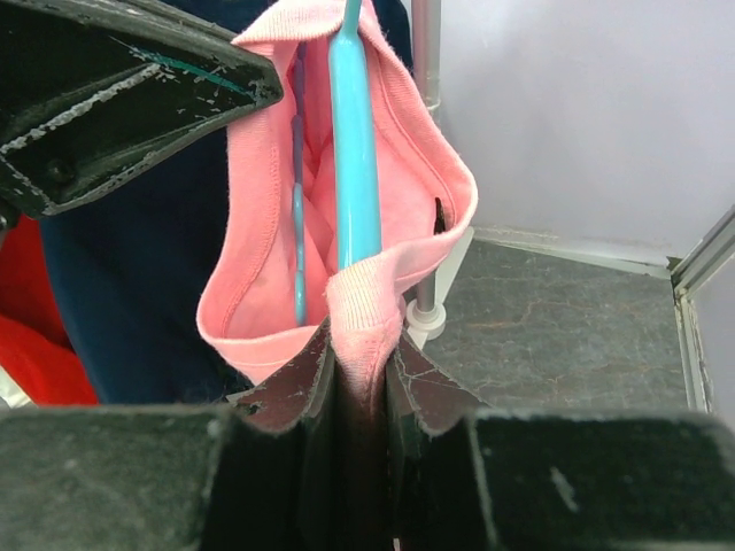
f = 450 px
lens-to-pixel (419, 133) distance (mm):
161
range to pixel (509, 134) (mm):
596
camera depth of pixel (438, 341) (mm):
629
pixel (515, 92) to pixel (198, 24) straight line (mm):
502
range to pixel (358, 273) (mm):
106
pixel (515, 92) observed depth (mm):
548
